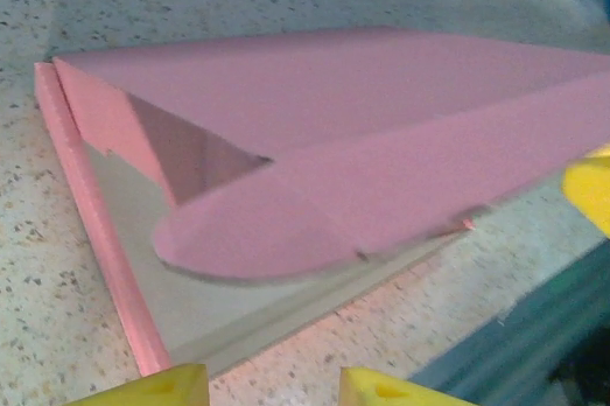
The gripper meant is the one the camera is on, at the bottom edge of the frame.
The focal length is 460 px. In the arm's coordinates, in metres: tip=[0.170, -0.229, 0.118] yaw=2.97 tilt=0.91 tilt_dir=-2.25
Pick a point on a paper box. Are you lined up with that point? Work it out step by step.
Paper box: pixel (359, 130)
Spot straight below the gripper: (133, 374)
Offset right in the picture ≈ 0.007 m
Offset up in the picture ≈ 0.052 m
Picture right, in the arm's axes = (cos(yaw), sin(yaw)) = (cos(2.97), sin(2.97)) = (-0.985, 0.171)
Picture up, in the arm's axes = (-sin(yaw), cos(yaw)) = (-0.171, -0.985)
Move = offset right × picture right + offset up × picture up = 0.007 × (-0.985, 0.171) + 0.052 × (-0.171, -0.985) = (-0.016, -0.050) m
Goal = tip + move = (0.170, -0.229) + (-0.016, -0.050) = (0.154, -0.279) m
Length of the move = √((-0.016)² + (-0.050)²) = 0.052 m
Lined up (within 0.02 m)? 0.052 ≥ 0.02, so no
